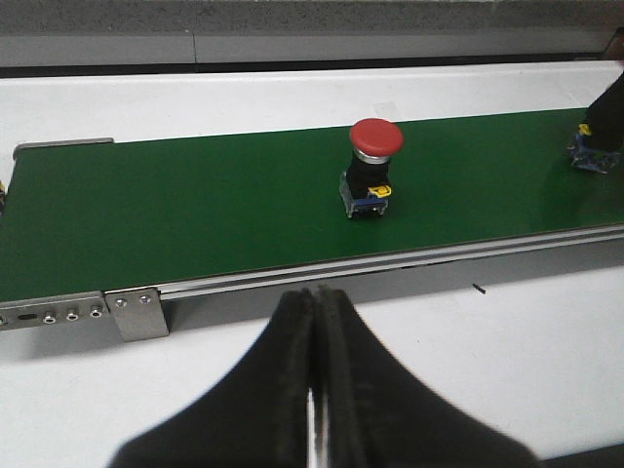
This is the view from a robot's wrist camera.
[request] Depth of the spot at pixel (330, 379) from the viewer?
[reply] Looks like 8.5cm.
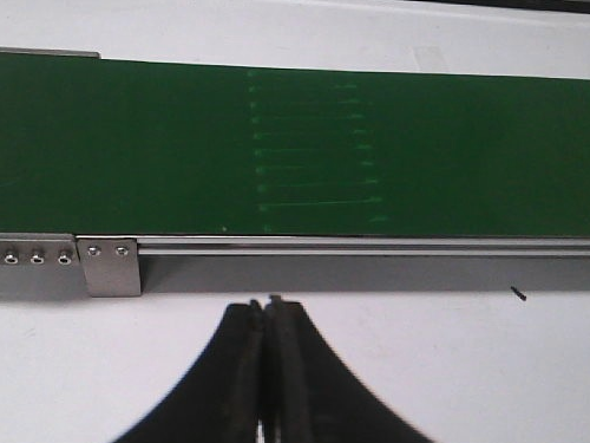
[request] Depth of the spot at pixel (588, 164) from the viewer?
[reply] Looks like 42.2cm.
